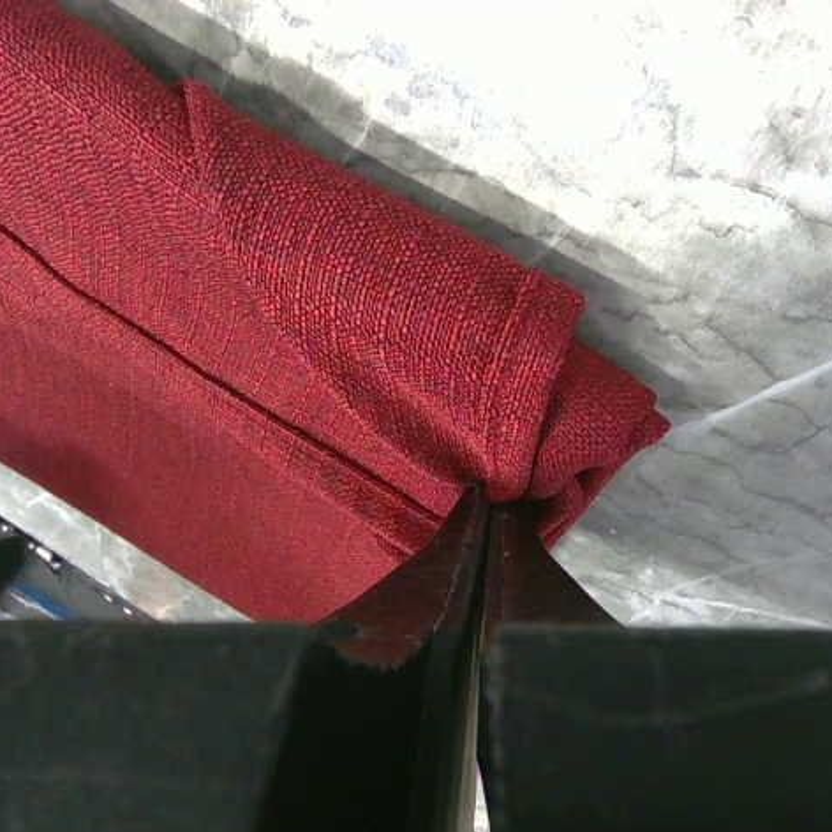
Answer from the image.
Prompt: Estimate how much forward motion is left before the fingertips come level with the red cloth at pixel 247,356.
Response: 20 mm forward.

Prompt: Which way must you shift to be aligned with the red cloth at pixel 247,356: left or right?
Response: That's left.

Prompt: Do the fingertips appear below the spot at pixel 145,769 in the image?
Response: No.

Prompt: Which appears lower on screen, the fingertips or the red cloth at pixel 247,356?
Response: In the camera image, the fingertips appear lower than the red cloth at pixel 247,356.

